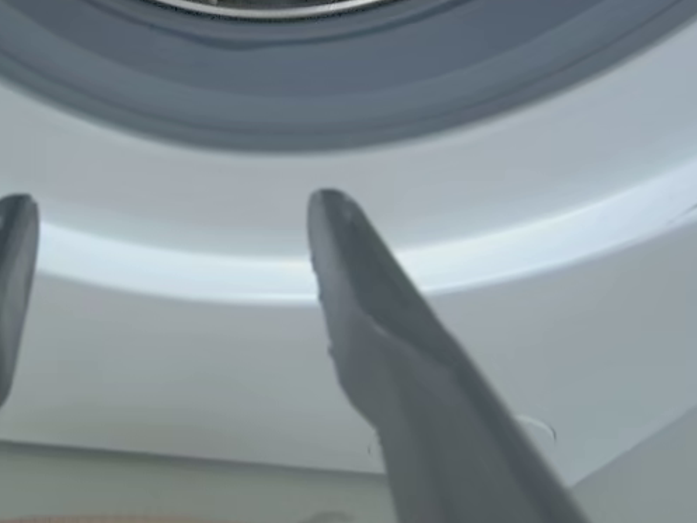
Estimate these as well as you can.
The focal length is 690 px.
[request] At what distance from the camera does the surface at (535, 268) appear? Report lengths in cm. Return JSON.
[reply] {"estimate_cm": 33.2}
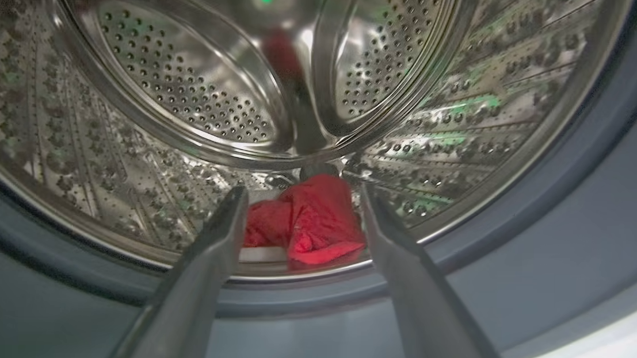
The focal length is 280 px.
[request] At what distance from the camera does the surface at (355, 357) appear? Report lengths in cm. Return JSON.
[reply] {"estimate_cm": 18.0}
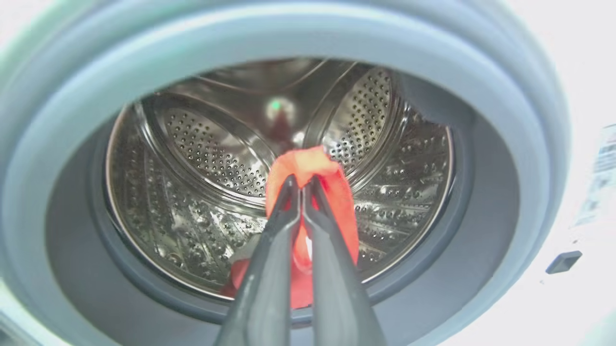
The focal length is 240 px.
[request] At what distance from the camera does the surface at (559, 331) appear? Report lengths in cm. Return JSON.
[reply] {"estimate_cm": 20.2}
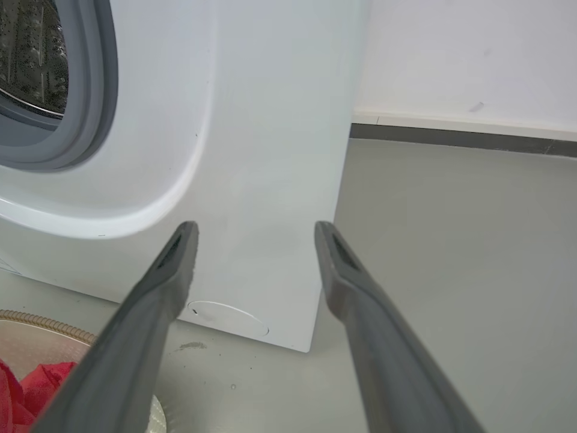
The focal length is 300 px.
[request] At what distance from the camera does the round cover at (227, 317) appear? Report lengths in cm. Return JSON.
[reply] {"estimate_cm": 39.2}
